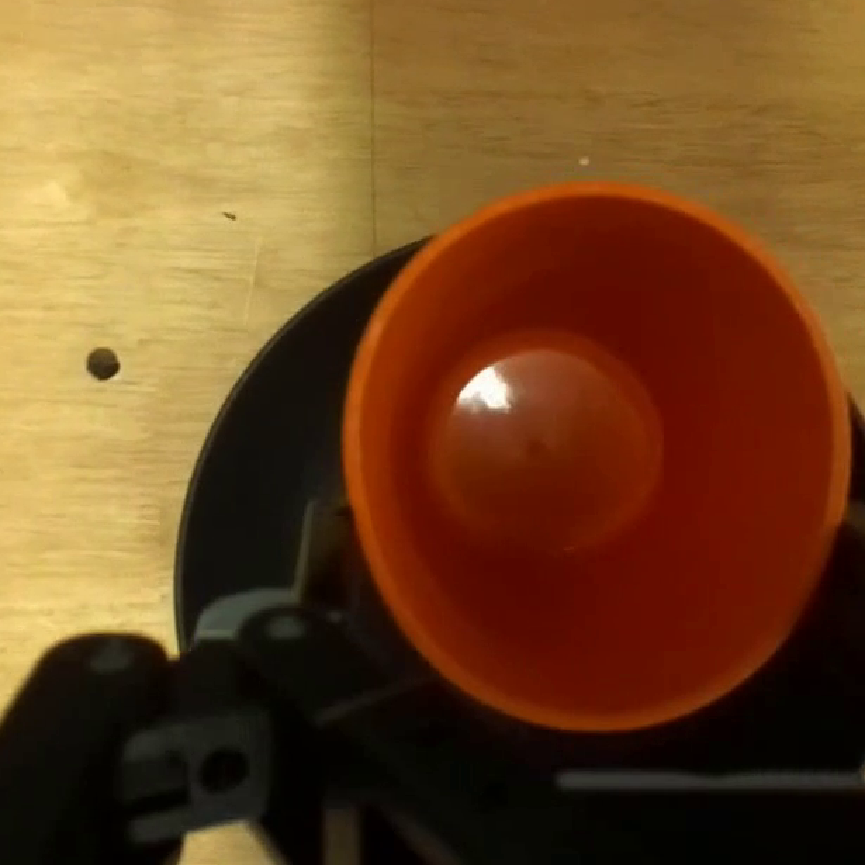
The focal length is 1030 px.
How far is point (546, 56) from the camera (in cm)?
32.7
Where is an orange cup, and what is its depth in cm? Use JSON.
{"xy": [597, 407], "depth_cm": 21.9}
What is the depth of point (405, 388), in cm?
18.6
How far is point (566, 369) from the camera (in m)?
0.22
